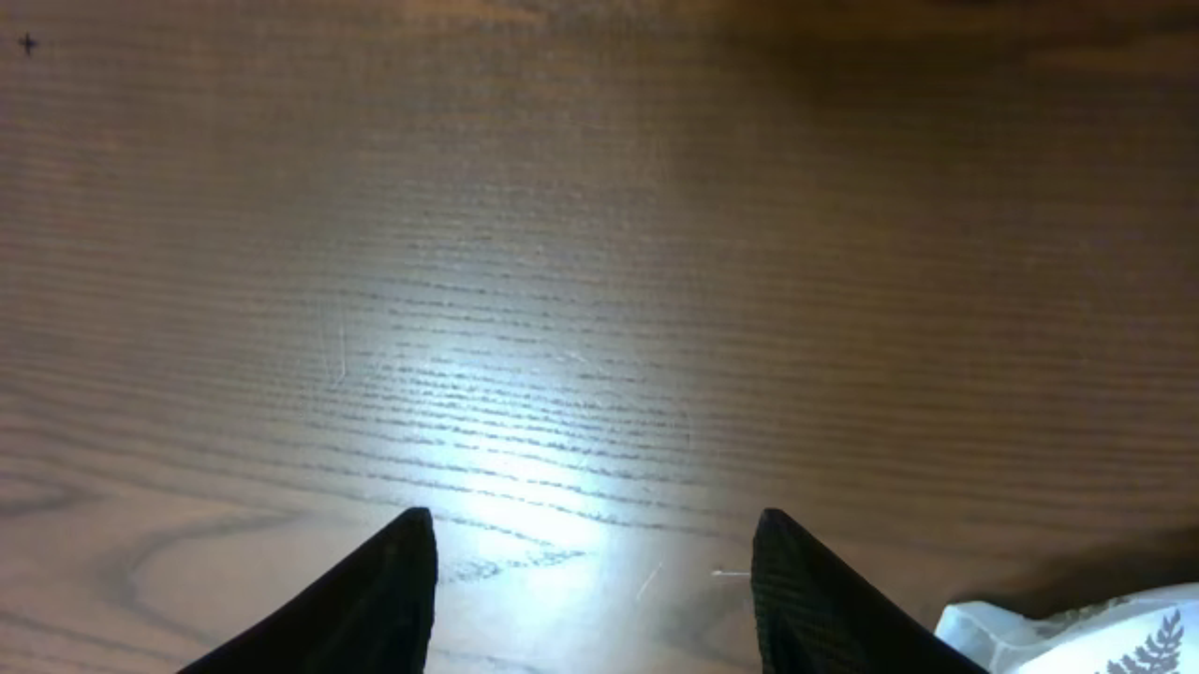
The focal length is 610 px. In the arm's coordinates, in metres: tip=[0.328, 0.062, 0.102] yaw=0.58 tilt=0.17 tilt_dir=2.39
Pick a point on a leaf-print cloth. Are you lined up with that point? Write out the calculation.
Leaf-print cloth: at (1130, 635)
Going straight down, the gripper lands at: (609, 350)
Gap right in the image ~ 0.177 m
Gap up in the image ~ -0.092 m
Image right, in the arm's axes = (cos(yaw), sin(yaw)) = (cos(0.58), sin(0.58)) = (0.836, 0.548)
Image up, in the arm's axes = (-sin(yaw), cos(yaw)) = (-0.548, 0.836)
Move = gap right * image right + gap up * image up = 0.177 * (0.836, 0.548) + (-0.092) * (-0.548, 0.836) = (0.198, 0.020) m
Goal = tip + move = (0.328, 0.062) + (0.198, 0.020) = (0.526, 0.082) m
Length of the move = sqrt(0.198**2 + 0.020**2) = 0.199 m
Lined up (within 0.02 m)? 0.199 >= 0.02, so no
